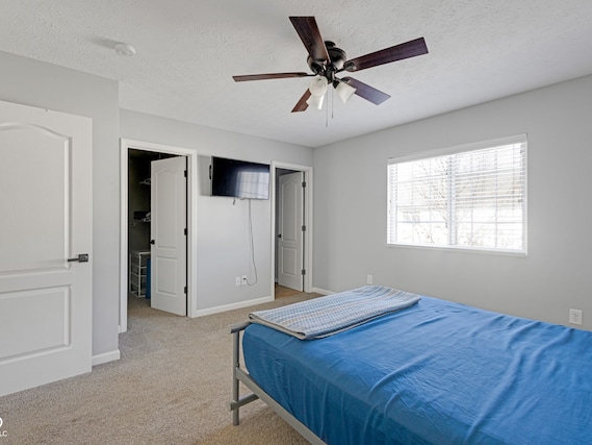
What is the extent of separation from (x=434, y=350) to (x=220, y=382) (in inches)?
66.4

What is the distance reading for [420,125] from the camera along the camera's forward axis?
3821 millimetres

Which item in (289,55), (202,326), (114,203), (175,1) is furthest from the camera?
(202,326)

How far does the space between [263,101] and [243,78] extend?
1.25 metres

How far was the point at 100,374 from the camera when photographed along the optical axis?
248cm

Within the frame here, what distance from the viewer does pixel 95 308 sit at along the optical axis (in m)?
2.64

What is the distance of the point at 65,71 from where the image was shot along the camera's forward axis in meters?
2.47

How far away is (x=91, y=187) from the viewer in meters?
2.53

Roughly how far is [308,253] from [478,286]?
2.69 metres

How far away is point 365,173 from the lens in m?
4.48

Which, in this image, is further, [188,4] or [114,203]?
[114,203]

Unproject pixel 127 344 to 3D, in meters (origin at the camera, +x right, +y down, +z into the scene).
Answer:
(-1.75, 1.26, 3.09)

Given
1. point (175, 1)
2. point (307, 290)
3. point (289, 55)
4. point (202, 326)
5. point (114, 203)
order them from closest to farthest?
point (175, 1) → point (289, 55) → point (114, 203) → point (202, 326) → point (307, 290)

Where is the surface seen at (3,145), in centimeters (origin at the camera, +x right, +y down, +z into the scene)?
(-212, -56, 215)

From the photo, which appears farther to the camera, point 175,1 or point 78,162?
point 78,162

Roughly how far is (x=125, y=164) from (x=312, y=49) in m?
2.69

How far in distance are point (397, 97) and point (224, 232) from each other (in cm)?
278

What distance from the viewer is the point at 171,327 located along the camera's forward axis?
358 cm

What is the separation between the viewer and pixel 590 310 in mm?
2643

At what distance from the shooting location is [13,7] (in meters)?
1.78

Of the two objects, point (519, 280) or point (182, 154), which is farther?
point (182, 154)

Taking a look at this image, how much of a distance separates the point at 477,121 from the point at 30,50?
412cm

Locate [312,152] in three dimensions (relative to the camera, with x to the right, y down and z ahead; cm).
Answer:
(29, -123, 530)
